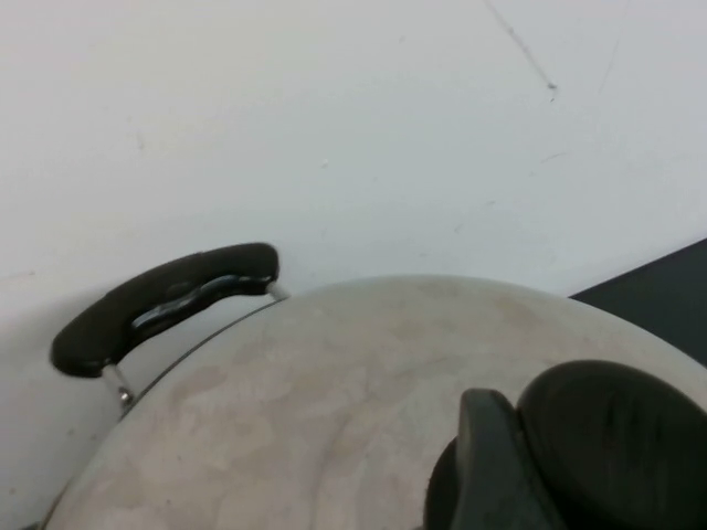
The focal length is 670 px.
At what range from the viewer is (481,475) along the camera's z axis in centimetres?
8.3

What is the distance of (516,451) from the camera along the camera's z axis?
89 millimetres

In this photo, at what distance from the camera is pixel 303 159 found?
30.3cm

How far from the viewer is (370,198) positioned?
334 mm

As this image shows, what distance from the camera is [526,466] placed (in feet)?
0.281
